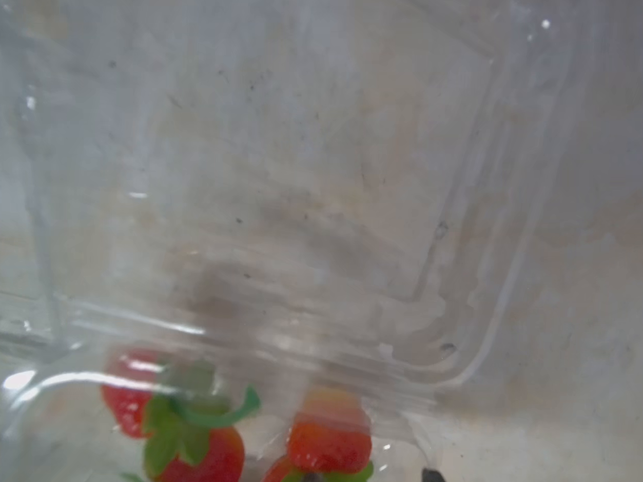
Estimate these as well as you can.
[INFO] object width the strawberry near (329, 442) (mm): 24
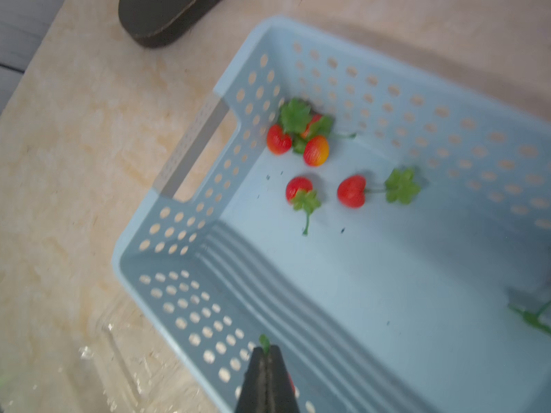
[INFO] object width the green leaf near (296, 110) (mm): 27
